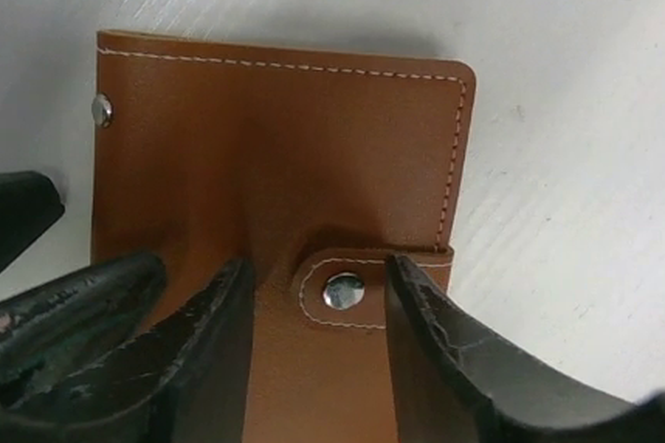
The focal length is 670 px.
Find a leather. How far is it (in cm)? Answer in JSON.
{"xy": [279, 152], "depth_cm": 14.3}
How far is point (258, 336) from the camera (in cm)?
15.5
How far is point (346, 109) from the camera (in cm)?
14.2
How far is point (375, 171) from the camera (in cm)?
14.8
